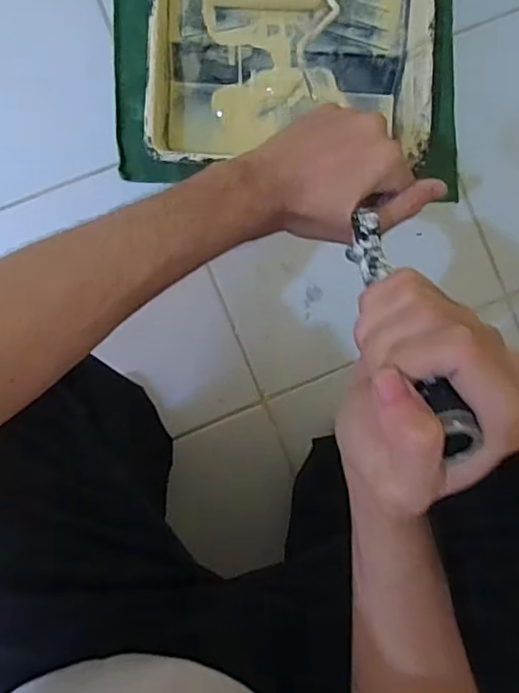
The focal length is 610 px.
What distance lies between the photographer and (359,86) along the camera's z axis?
0.627 m

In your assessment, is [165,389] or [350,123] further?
[165,389]

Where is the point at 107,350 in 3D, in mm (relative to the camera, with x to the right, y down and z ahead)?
(-168, 1, 674)

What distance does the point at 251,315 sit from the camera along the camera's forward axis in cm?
67.1

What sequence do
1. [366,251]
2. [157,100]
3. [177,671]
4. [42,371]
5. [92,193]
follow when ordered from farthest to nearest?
[92,193]
[157,100]
[177,671]
[366,251]
[42,371]

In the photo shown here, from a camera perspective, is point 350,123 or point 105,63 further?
point 105,63

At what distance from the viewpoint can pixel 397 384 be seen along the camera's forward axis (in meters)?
0.251

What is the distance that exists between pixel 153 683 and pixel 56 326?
24.4 centimetres

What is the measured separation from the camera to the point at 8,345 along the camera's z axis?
0.857 feet

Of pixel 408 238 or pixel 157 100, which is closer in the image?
pixel 157 100

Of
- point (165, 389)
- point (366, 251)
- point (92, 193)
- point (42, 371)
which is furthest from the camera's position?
point (165, 389)

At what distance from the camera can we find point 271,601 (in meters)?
0.530

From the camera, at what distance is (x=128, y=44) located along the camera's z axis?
1.991 ft

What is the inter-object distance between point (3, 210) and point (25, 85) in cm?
13.5

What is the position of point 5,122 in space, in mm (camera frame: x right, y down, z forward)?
(-272, -240, 616)

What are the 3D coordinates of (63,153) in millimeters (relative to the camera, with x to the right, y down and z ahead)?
(-209, -207, 620)

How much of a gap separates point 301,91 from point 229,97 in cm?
7.9

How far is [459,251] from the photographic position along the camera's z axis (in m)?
0.676

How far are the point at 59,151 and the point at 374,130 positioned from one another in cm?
40.1

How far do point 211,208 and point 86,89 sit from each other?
1.233 feet

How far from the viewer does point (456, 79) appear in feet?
2.126

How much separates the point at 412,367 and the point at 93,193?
1.547 feet

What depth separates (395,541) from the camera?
0.320 m
